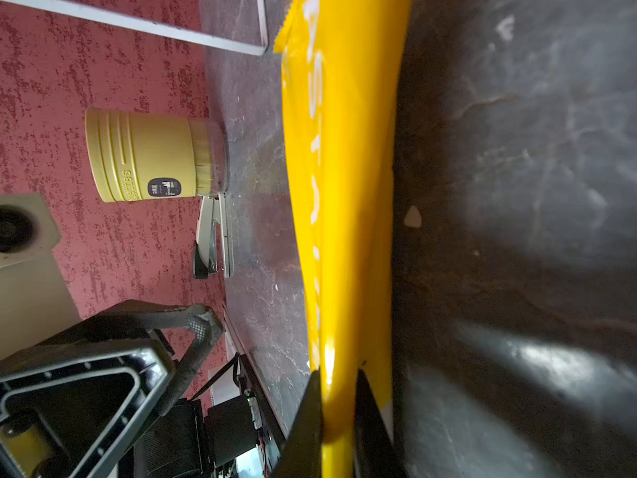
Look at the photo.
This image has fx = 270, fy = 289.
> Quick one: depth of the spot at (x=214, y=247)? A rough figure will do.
489 mm, roughly.
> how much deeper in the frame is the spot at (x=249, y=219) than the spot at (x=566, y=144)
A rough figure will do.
It's 277 mm deeper.
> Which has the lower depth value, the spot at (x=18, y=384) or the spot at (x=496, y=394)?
The spot at (x=496, y=394) is the nearer one.
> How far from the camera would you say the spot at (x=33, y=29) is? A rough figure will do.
Depth: 444 mm.
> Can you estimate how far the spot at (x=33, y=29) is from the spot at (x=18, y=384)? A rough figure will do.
About 593 mm, straight-line.
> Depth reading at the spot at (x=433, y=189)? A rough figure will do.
It's roughly 94 mm from the lens.
